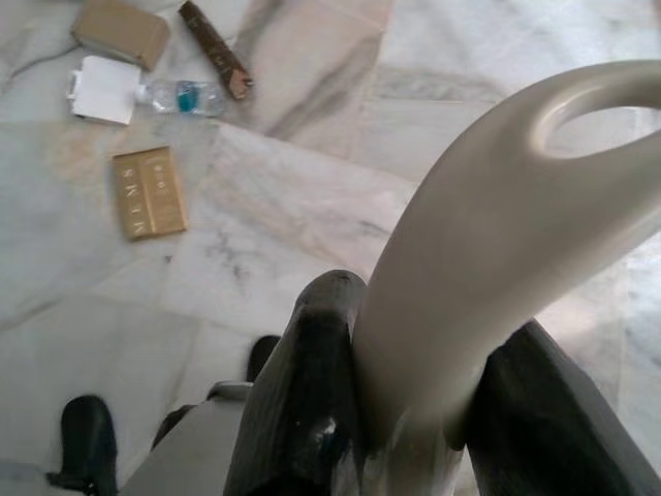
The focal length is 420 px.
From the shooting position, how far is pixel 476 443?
0.205ft

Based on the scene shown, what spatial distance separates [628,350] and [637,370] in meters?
0.03

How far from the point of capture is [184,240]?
672 mm

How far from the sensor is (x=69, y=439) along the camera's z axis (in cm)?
62.0

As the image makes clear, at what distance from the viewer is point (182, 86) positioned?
685 mm

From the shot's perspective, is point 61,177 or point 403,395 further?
point 61,177

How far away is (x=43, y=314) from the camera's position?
0.65 meters

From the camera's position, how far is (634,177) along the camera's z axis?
0.06 meters

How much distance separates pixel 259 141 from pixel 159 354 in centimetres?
37.9

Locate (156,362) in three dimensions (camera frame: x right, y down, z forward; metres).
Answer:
(-0.268, 0.184, 0.647)

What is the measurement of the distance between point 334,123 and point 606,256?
680mm

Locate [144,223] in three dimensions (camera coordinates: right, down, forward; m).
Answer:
(-0.293, -0.032, 0.660)

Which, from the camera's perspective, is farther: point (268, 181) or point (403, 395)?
point (268, 181)

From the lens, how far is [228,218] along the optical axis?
0.68m

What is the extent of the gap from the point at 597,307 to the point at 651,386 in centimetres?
15.1

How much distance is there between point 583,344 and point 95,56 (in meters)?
0.93

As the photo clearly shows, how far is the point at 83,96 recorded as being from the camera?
2.215 feet

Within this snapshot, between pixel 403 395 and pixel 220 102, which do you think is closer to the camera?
pixel 403 395

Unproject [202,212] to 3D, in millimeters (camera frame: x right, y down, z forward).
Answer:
(-205, -51, 679)

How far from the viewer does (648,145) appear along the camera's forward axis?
6.4 cm

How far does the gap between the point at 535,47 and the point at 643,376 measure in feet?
1.96
